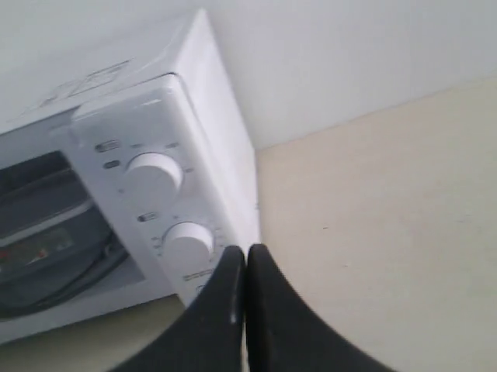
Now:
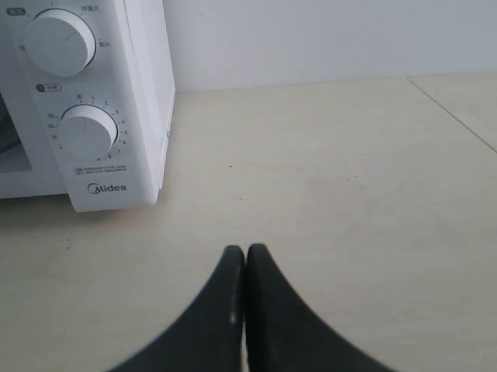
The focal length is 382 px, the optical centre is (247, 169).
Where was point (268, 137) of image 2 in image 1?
[354, 186]
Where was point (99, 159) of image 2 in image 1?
[201, 266]
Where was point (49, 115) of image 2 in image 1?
[152, 239]
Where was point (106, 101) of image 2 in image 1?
[199, 215]
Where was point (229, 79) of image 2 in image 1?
[299, 128]
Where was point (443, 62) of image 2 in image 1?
out of view
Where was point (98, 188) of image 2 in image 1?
hidden
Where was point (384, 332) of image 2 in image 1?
out of view
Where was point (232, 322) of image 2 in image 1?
on the gripper
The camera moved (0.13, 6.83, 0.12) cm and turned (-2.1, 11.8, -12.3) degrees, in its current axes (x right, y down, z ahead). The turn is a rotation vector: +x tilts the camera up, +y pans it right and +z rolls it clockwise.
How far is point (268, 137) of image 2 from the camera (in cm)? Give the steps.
Same point in image 1: (354, 186)
Lens distortion: small
With the camera's turn undone = (354, 186) rotated by (2.1, -11.8, 12.3) degrees = (269, 185)
Parallax in y = 185 - 137 = 48 px
Pixels from centre = 185 - 169 = 16 px
Depth = (focal length · move down - pixels from centre · move ahead) / parallax = (382 · 6.83 - 16 · 0.12) / 48 = (2609.06 - 1.92) / 48 = 2607.14 / 48 = 54.3 cm
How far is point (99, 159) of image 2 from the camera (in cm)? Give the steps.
Same point in image 1: (201, 266)
Lens distortion: small
With the camera's turn undone = (201, 266) rotated by (2.1, -11.8, 12.3) degrees = (100, 235)
Parallax in y = 235 - 159 = 76 px
Pixels from centre = 235 - 169 = 66 px
Depth = (focal length · move down - pixels from centre · move ahead) / parallax = (382 · 6.83 - 66 · 0.12) / 76 = (2609.06 - 7.92) / 76 = 2601.14 / 76 = 34.2 cm
